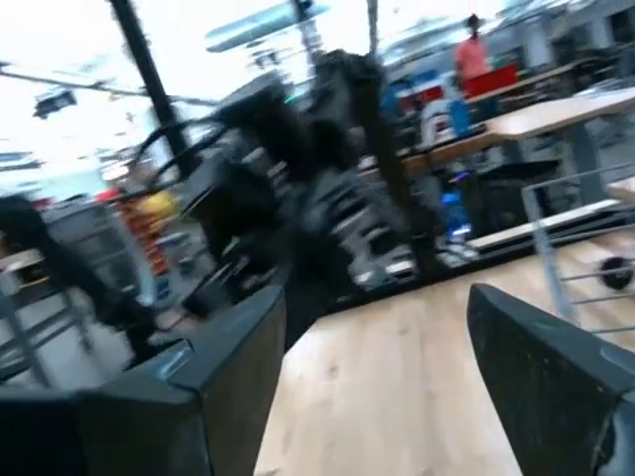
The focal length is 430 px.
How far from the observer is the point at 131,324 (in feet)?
3.178

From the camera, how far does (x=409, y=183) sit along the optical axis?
2.257 feet

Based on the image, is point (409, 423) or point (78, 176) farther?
point (78, 176)

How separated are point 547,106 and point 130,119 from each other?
12.089 feet

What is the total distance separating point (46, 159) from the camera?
13.061 ft

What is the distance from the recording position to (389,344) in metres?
0.626

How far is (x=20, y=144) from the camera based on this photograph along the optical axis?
12.750 feet

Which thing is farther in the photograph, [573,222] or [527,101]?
[527,101]

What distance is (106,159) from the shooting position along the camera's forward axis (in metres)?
4.232

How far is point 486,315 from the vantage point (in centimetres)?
9.4

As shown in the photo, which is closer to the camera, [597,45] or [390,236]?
[390,236]

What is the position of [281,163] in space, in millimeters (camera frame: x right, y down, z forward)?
(-28, -58, 332)

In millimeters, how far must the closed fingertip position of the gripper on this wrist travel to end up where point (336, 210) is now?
151

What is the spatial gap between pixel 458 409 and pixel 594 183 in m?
2.264

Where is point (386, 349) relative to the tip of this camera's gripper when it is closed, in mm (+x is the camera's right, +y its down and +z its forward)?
(85, 142, 503)

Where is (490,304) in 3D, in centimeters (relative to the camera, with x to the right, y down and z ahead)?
(3.8, 1.5, 9.3)

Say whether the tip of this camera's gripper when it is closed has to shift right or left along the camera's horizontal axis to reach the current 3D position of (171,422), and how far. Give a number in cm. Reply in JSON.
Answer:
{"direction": "left", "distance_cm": 3.3}

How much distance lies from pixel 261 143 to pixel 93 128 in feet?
14.719

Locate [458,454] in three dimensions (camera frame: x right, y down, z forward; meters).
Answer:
(0.128, 0.196, 0.381)

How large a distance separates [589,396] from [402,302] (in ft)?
2.325

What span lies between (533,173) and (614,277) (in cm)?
207.5

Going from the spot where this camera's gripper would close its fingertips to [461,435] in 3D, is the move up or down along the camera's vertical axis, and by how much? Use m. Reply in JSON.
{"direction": "down", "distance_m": 0.170}

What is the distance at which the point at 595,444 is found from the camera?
60 millimetres

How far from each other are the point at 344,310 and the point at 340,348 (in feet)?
0.502

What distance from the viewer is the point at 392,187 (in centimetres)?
68.7

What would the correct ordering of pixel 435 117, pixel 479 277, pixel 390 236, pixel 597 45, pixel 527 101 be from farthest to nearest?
pixel 597 45, pixel 527 101, pixel 435 117, pixel 479 277, pixel 390 236

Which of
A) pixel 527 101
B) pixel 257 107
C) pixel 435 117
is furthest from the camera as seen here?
pixel 527 101
